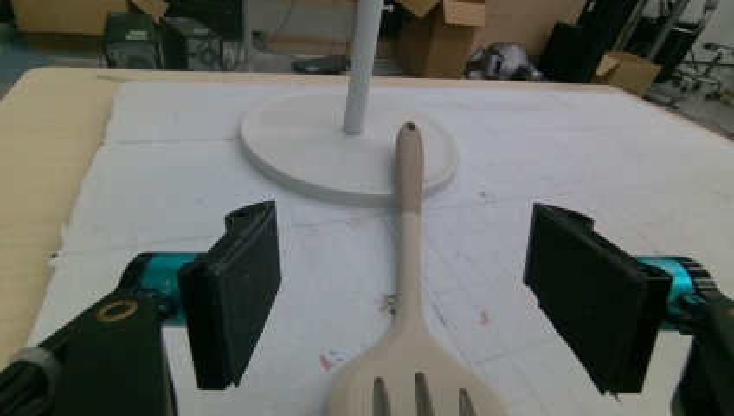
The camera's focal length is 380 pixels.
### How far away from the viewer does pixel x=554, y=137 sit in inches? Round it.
18

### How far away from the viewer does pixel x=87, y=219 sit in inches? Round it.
9

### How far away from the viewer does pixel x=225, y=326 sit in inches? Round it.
3

